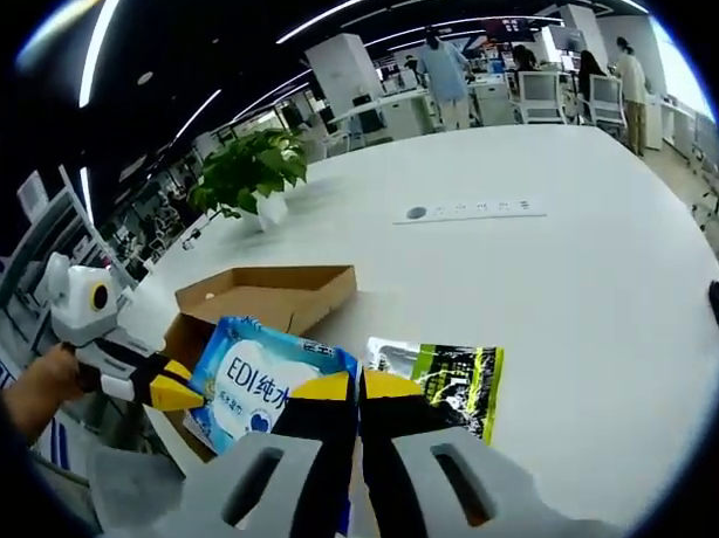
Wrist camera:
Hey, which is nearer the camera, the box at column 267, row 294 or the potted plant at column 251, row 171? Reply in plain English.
Of the box at column 267, row 294 and the potted plant at column 251, row 171, the lower depth value goes to the box.
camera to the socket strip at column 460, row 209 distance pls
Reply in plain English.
Seen from the camera, the socket strip at column 460, row 209 lies at a depth of 42.0cm.
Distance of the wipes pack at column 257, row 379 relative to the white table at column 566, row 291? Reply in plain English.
The distance from the white table at column 566, row 291 to the wipes pack at column 257, row 379 is 33.8cm.
